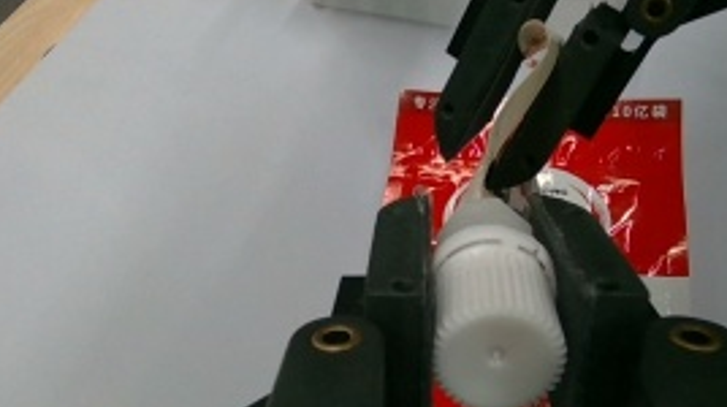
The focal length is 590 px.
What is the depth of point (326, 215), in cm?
32.8
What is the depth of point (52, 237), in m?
0.334
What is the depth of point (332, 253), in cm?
31.4
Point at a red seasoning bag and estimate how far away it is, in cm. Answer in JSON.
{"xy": [611, 172], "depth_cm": 31.3}
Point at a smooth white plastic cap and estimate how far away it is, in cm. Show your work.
Position in the image: (500, 340)
Edge pixels: (438, 305), (554, 305)
Size in the image = 554 - 438 = 116 px
Real size ~ 1.6 cm
Depth = focal length * real size / size in the image = 590 * 1.6 / 116 = 8.1 cm
